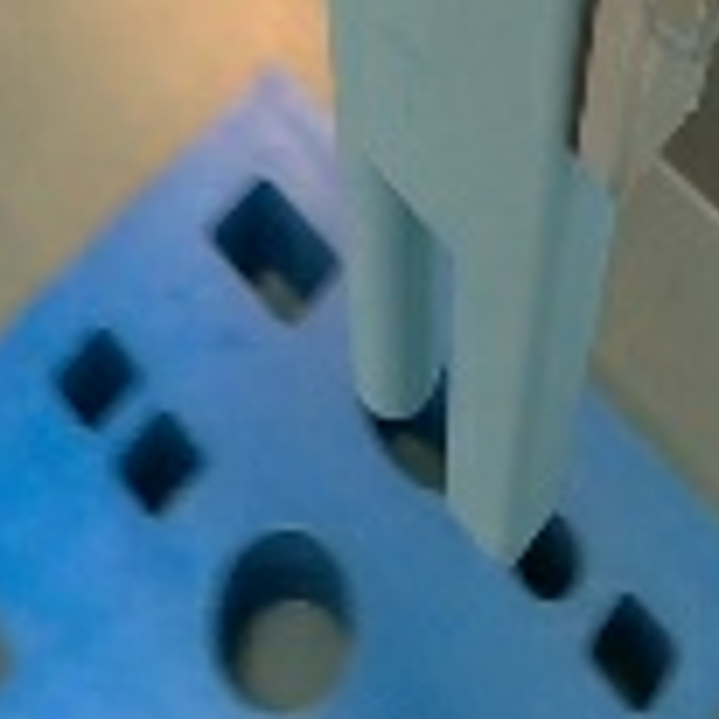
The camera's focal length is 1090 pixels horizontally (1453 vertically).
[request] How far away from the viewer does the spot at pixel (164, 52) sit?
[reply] Approximately 47.9 centimetres.
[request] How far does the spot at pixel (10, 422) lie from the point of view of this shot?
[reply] 36.3 centimetres or so.
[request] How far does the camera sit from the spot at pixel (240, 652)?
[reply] Somewhere near 38.2 centimetres.
